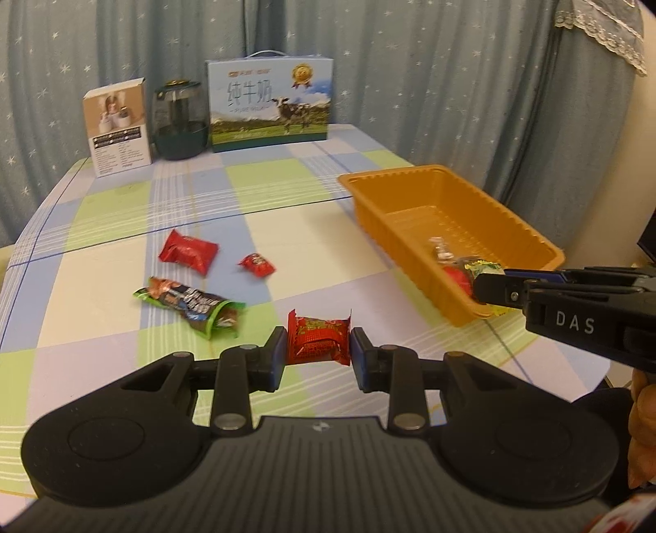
(1) Tell me: the point at <290, 95> or the point at <573, 214>, which is nearer the camera? Format: JSON
Solution: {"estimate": "point at <290, 95>"}
(2) I'd like to know which is nearer the camera: the point at <171, 135> or the point at <470, 58>. Format: JSON
Solution: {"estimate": "point at <171, 135>"}
(3) Tell me the distance from the viewpoint to the point at <488, 46>. (Unit: cm) Format: JSON
Solution: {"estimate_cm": 82}
(4) Distance of the point at <563, 158> from the lens (cm)? Format: JSON
Solution: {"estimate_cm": 89}
(5) Quick check: how far is the point at <83, 343> from the point at <171, 135> (cm)? Format: JSON
Solution: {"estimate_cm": 46}
(6) the point at <83, 343> further than 60 centimeters from cam
Format: JSON
Solution: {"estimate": false}
